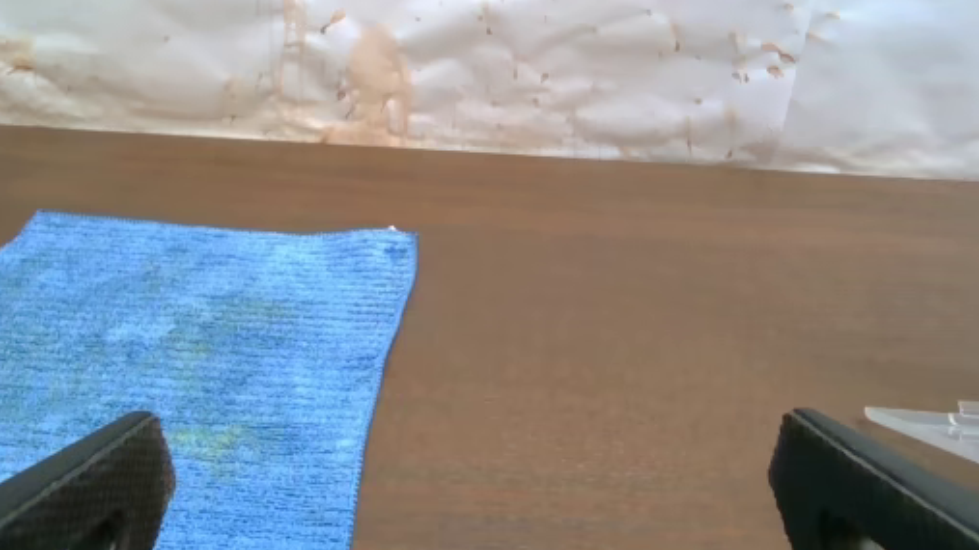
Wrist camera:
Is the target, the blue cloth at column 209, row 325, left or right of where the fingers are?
left
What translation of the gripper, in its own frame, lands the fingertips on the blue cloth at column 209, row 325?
left: 166 mm, down: 153 mm, forward: 230 mm
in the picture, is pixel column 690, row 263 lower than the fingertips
no
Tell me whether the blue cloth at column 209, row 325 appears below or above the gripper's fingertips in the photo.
above
